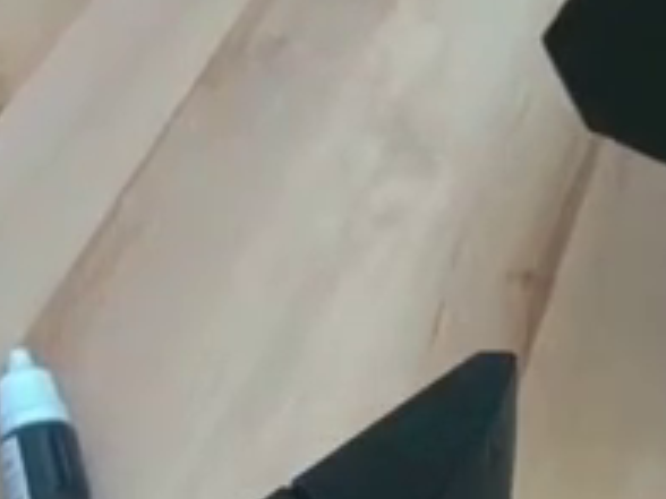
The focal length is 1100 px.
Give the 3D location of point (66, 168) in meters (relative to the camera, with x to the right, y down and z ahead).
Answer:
(-0.080, -0.026, 0.375)

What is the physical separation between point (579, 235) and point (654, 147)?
149 mm

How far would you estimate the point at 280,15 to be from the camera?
41.2cm

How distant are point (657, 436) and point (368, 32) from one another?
0.592 ft

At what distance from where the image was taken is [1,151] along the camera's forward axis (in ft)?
1.24

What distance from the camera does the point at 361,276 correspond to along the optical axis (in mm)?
363

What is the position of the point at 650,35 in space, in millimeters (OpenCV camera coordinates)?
(63, -43, 213)

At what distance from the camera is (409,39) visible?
41.2 centimetres

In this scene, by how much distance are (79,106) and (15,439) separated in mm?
120

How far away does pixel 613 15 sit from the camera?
214 millimetres

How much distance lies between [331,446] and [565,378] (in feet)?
0.25

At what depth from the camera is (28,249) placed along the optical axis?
360 millimetres

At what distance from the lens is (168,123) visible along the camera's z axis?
1.266 ft

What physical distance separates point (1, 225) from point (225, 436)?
3.74 inches

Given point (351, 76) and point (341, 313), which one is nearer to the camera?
point (341, 313)

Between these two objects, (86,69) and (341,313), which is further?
(86,69)

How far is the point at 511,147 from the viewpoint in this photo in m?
0.39

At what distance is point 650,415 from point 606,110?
0.15 metres

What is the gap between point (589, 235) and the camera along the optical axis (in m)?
0.38

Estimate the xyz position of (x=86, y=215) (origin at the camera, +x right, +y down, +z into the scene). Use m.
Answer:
(-0.072, -0.011, 0.367)
